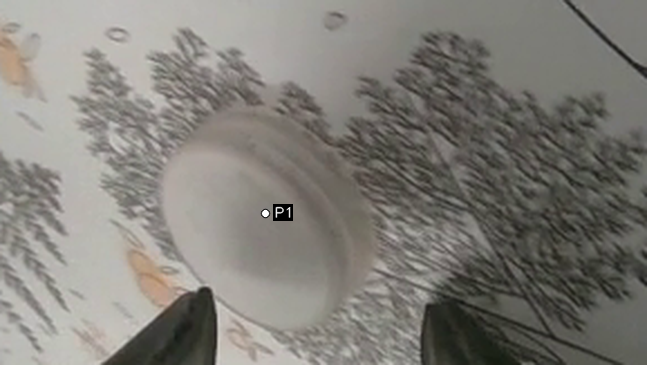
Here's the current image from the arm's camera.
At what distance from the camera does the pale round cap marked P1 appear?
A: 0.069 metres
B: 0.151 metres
B
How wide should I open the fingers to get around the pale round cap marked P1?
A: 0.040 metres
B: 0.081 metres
A
